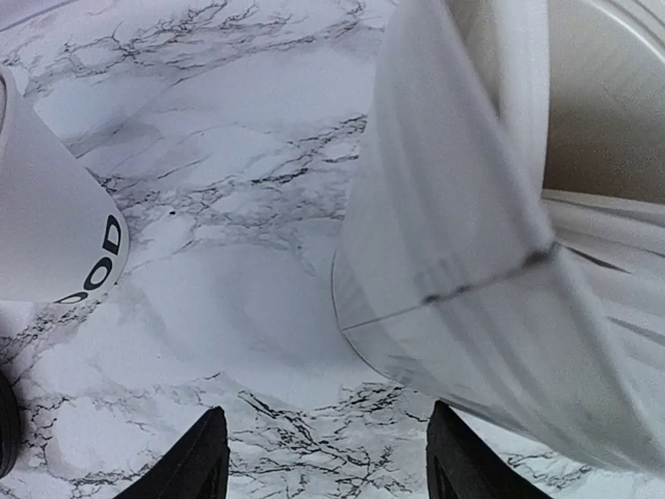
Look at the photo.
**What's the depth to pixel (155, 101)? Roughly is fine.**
about 199 mm

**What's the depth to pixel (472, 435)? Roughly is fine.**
about 74 mm

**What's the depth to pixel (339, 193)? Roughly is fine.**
about 186 mm

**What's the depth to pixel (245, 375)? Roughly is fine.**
about 161 mm

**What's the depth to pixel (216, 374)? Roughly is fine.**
about 161 mm

